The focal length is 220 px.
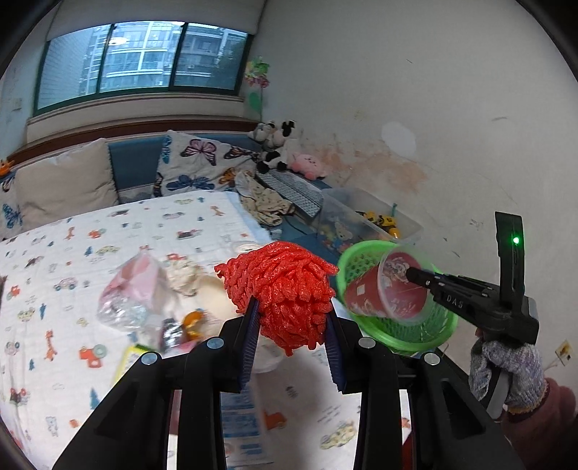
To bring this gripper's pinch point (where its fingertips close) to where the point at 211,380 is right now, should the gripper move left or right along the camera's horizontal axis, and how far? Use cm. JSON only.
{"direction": "left", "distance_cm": 2.4}

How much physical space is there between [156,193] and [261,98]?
101.9cm

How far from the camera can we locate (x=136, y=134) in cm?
99.5

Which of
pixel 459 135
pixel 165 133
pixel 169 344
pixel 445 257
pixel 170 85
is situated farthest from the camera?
pixel 170 85

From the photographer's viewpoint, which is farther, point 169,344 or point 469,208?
point 469,208

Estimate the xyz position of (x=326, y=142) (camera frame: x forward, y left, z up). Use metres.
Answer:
(1.221, -0.229, 0.617)

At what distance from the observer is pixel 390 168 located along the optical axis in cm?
96.6

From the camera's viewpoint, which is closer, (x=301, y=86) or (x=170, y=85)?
(x=301, y=86)

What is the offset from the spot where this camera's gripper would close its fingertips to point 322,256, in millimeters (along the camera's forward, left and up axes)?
(852, -152, -10)

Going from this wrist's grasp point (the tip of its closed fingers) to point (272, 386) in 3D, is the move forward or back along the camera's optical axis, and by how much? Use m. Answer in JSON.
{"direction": "forward", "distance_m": 0.088}

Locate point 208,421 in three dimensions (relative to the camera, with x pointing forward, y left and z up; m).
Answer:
(0.042, 0.021, -0.046)

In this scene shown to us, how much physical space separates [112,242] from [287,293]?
0.407m

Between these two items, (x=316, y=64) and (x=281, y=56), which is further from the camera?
(x=281, y=56)

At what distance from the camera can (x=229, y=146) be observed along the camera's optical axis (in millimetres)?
1182

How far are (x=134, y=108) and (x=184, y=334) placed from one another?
188.1 centimetres

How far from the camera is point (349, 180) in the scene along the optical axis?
1.172 metres

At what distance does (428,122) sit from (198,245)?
104.0 cm

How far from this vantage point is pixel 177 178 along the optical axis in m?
1.017

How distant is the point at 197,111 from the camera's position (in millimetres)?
1547

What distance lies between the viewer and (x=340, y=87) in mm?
1029

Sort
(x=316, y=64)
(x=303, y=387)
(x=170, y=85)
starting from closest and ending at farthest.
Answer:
1. (x=303, y=387)
2. (x=316, y=64)
3. (x=170, y=85)

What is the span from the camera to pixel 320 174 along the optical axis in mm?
1264

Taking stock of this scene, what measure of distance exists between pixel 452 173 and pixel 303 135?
37.48 inches

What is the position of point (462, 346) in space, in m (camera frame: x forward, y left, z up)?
(0.795, -0.898, -0.515)

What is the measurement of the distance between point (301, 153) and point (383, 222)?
0.679 metres

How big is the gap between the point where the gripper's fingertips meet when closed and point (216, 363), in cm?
6.8

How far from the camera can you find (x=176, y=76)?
1326 mm
